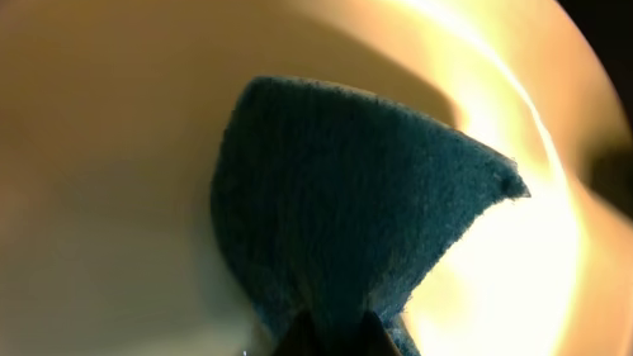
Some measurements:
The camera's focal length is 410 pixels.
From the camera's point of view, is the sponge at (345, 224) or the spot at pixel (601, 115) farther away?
spot at pixel (601, 115)

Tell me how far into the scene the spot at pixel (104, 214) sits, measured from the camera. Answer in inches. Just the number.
3.8

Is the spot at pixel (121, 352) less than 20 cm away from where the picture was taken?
Yes.

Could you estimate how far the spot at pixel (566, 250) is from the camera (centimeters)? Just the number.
13.3

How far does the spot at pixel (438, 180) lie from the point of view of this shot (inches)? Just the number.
3.5

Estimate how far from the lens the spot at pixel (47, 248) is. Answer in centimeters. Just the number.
9.6

